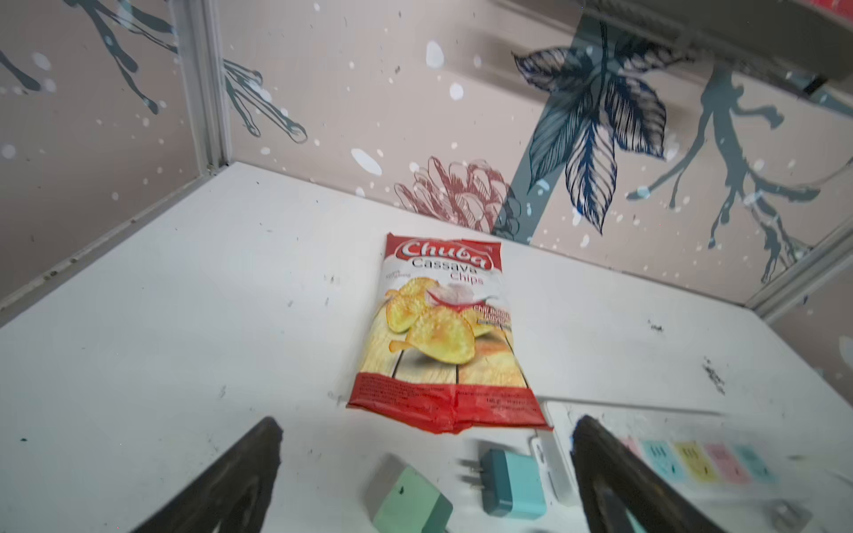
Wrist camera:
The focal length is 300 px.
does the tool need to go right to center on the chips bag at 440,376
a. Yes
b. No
a
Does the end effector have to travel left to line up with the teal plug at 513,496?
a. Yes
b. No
b
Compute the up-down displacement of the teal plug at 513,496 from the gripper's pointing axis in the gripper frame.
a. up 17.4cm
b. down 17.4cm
b
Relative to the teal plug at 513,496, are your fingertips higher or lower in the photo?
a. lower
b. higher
b
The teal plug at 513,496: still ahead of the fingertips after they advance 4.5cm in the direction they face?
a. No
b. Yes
b
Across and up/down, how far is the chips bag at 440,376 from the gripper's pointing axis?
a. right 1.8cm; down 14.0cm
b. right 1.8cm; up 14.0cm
a
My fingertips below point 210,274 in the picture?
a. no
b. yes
b
